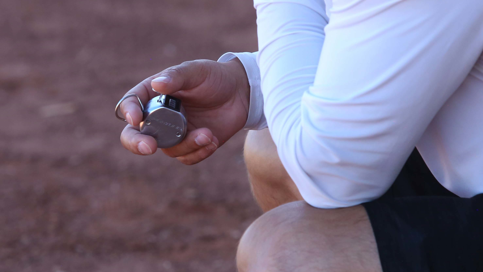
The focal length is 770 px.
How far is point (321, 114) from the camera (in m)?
0.595
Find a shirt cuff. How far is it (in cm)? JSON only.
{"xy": [254, 88], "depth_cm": 79.9}
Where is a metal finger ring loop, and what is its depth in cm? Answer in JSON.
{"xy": [122, 100], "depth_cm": 71.2}
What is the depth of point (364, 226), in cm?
60.9
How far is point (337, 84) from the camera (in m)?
0.585
